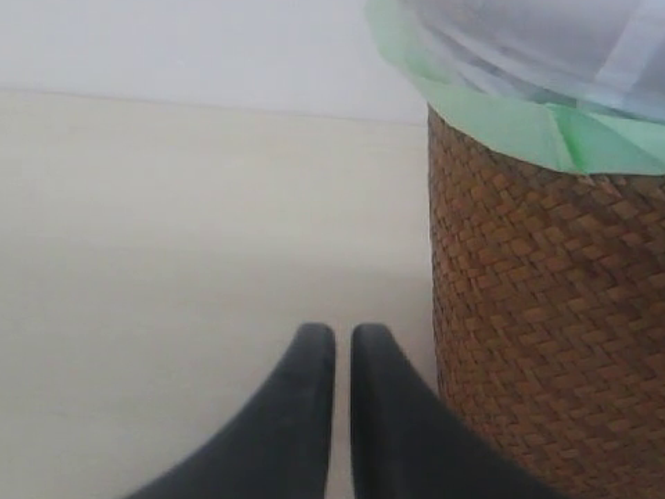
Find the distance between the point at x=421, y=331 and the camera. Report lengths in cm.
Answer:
Approx. 41.4 centimetres.
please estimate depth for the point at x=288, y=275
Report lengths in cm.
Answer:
Approx. 45.3 centimetres.
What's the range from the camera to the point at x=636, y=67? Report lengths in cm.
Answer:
Approx. 17.0 centimetres.
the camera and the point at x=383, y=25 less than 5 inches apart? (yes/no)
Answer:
No.
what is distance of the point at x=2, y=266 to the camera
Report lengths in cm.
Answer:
Approx. 44.5 centimetres.
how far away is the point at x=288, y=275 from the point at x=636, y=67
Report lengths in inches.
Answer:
Approx. 12.2 inches.
